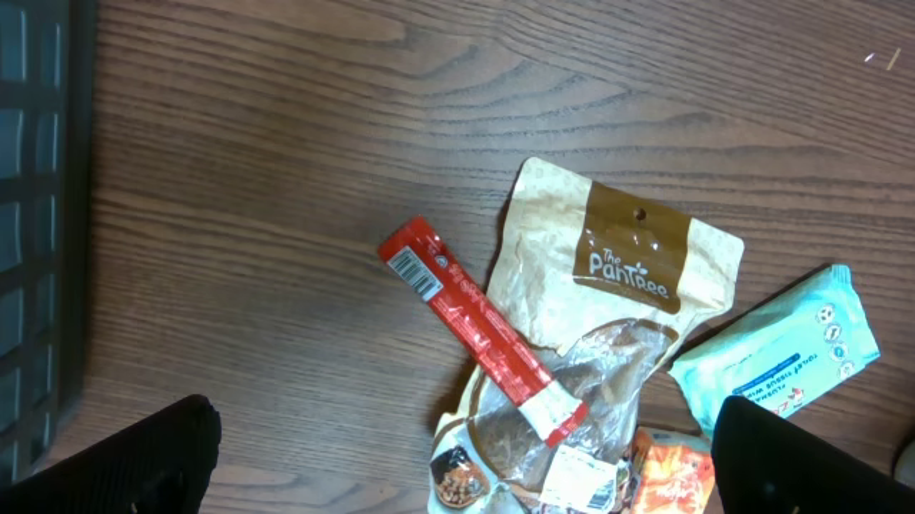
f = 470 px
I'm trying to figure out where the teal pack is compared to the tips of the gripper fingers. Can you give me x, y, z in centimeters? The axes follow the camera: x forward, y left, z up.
(19.8, -21.7, -2.2)

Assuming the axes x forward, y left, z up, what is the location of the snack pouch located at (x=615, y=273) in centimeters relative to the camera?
(26.5, -8.9, -0.9)

